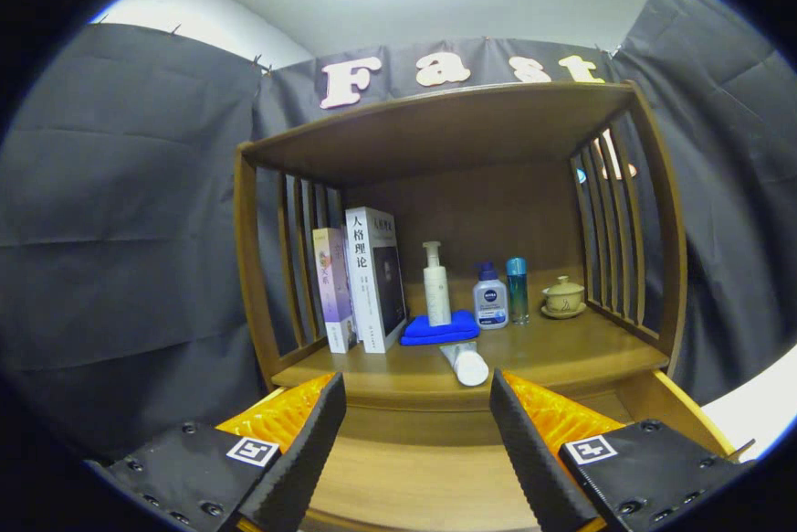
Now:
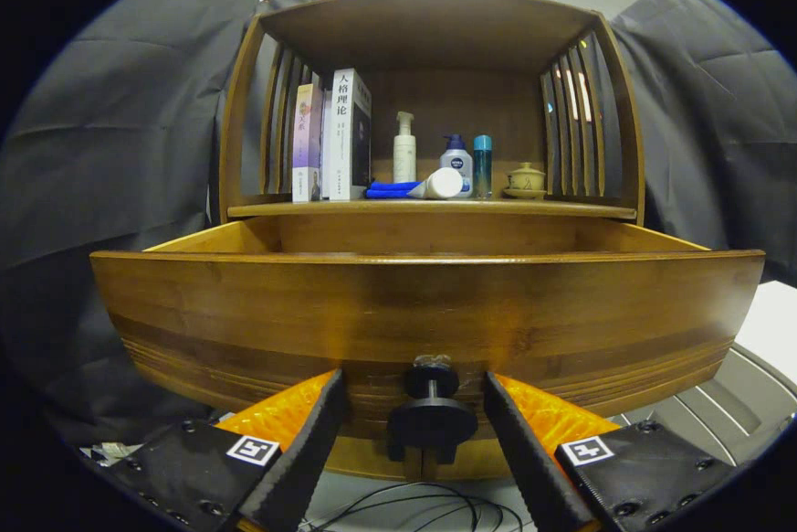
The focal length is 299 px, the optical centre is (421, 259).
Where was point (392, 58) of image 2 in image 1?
[410, 168]
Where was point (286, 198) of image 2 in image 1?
[324, 348]
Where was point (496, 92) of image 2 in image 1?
[524, 191]
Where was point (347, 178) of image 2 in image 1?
[380, 332]
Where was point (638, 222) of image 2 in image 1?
[671, 369]
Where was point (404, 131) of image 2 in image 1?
[433, 262]
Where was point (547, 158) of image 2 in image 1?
[586, 261]
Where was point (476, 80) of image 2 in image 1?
[501, 180]
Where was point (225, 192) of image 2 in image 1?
[263, 362]
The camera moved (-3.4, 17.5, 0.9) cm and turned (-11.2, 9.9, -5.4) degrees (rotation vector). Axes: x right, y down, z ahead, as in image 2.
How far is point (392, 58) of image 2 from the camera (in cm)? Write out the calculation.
Same point in image 1: (410, 168)
Lens distortion: too large to triangulate
Depth ≈ 50.4 cm
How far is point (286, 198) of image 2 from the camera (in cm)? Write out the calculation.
Same point in image 1: (324, 348)
Lens distortion: too large to triangulate
Depth ≈ 47.4 cm
